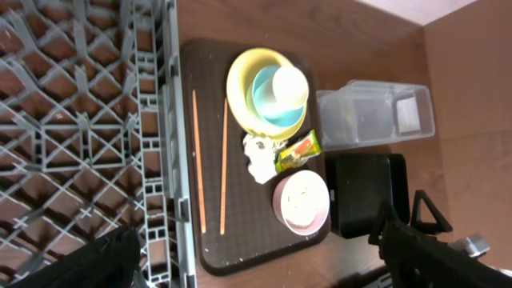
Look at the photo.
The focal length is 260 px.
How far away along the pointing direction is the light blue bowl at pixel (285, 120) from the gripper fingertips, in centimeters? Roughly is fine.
Roughly 40 cm.

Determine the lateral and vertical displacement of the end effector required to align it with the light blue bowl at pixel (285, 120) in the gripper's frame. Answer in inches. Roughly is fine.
It's 2 in right and 4 in down in the gripper's frame.

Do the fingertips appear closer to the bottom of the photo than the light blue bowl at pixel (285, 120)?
Yes.

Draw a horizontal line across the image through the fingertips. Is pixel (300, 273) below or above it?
In the image, pixel (300, 273) is below the fingertips.

